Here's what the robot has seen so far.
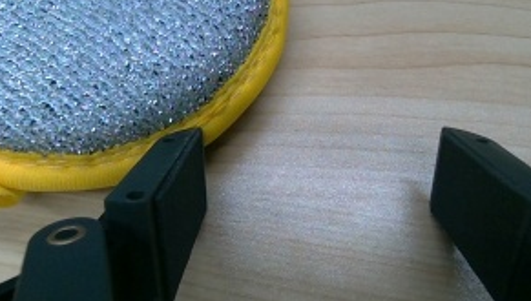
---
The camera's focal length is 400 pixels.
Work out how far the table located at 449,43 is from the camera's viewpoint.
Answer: 0.13 metres
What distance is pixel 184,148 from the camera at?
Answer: 0.08 metres
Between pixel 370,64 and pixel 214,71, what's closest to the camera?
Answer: pixel 214,71
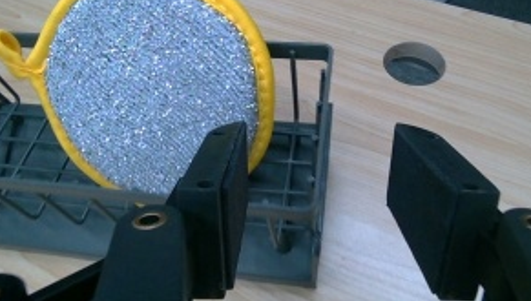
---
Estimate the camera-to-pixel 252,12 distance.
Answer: 0.37 metres
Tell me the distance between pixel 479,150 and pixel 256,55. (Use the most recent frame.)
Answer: 0.18 metres
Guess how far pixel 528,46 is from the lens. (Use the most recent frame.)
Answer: 0.31 metres
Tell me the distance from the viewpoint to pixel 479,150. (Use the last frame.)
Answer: 0.27 metres
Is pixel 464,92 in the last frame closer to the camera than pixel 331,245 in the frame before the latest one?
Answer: no
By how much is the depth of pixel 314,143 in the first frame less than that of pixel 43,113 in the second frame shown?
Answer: 0.16 metres
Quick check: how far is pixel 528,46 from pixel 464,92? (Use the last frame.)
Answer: 0.08 metres
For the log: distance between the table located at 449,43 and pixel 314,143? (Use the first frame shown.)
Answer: 0.06 metres
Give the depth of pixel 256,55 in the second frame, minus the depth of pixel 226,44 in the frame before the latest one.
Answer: 0.07 metres
